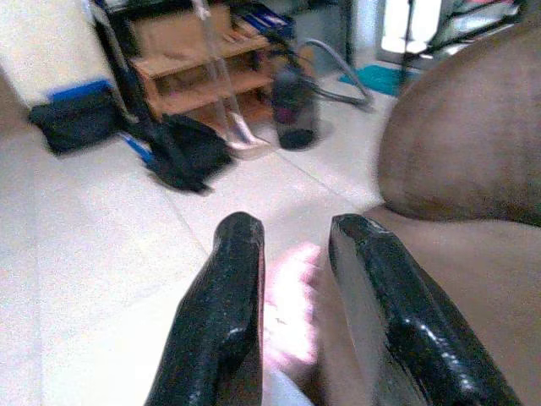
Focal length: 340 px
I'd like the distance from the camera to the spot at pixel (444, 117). 544 mm
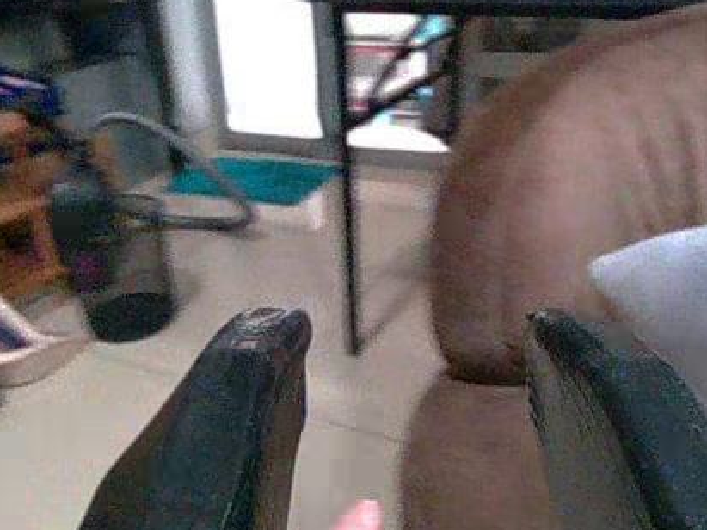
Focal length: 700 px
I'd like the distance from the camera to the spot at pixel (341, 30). 1106 mm
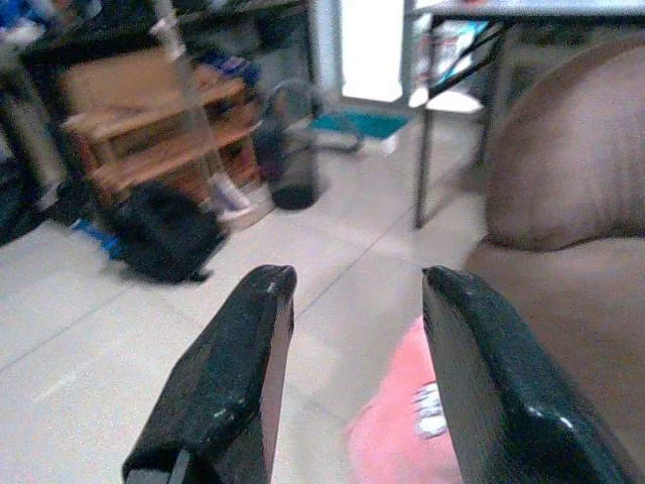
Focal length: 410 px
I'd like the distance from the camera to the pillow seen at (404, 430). 625 mm
